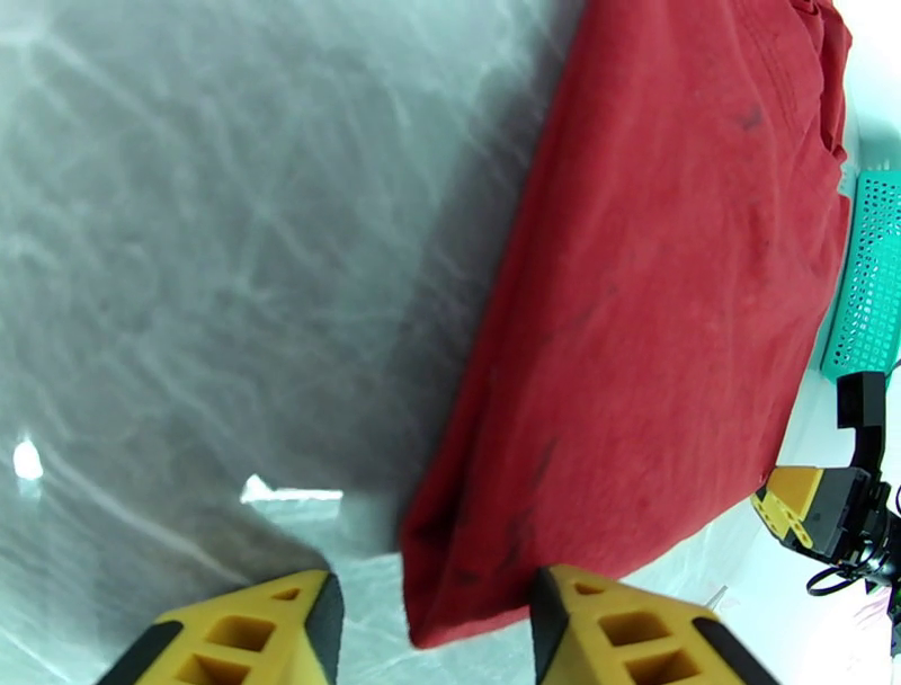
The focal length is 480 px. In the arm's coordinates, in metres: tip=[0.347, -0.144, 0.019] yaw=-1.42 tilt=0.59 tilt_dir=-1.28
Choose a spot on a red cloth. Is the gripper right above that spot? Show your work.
Red cloth: at (668, 279)
Where the gripper would land: (450, 585)
Error right in the picture ≈ 0.063 m
Error up in the picture ≈ 0.056 m
Picture right, in the arm's axes = (cos(yaw), sin(yaw)) = (cos(-1.42), sin(-1.42)) = (0.150, -0.989)
Picture up, in the arm's axes = (-sin(yaw), cos(yaw)) = (0.989, 0.150)
Move = error right * picture right + error up * picture up = 0.063 * (0.150, -0.989) + 0.056 * (0.989, 0.150) = (0.065, -0.054) m
Goal = tip + move = (0.347, -0.144) + (0.065, -0.054) = (0.412, -0.198) m
Length of the move = sqrt(0.065^2 + (-0.054)^2) = 0.085 m
Lined up (within 0.02 m)? 0.085 >= 0.02, so no
